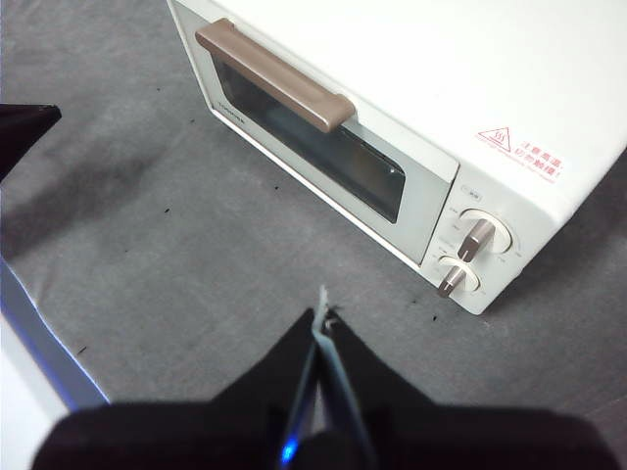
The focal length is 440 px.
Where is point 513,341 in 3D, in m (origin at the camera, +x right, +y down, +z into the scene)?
(0.176, 0.098, 0.405)

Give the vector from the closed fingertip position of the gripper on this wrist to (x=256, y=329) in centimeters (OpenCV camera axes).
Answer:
(-6.1, 6.5, 28.4)

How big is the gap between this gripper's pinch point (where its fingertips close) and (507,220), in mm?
175

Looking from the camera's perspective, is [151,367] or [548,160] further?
[151,367]

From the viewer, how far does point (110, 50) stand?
1.945 feet

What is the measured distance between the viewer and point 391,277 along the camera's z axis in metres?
0.44

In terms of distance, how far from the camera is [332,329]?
0.375 feet

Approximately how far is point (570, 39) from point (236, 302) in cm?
34.3

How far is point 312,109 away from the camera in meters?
0.29

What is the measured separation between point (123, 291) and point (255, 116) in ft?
0.72

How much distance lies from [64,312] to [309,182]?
0.27 metres

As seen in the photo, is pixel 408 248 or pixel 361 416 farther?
pixel 408 248

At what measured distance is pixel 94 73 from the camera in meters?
0.57

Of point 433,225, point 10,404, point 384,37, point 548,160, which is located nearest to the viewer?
point 548,160

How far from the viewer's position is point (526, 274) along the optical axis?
0.43m

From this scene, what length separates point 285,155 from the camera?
456mm

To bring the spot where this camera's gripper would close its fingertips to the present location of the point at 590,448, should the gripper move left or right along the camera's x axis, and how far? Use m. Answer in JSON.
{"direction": "right", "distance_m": 0.033}

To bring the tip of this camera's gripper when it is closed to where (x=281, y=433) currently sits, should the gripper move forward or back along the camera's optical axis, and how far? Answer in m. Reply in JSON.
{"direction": "back", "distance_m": 0.064}

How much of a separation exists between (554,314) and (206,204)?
0.36 m

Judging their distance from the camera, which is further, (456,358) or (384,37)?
(456,358)

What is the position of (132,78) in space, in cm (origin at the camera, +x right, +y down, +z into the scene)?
(-24.1, -19.8, 56.8)

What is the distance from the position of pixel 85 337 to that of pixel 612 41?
48.6 cm

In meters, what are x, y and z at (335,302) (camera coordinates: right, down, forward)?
(0.014, 0.067, 0.427)

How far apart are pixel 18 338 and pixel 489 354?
43.8 cm

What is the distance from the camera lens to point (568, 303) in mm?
419

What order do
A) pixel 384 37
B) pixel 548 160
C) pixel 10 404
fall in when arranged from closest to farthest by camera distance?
pixel 548 160, pixel 384 37, pixel 10 404

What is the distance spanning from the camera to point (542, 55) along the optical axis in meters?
0.28
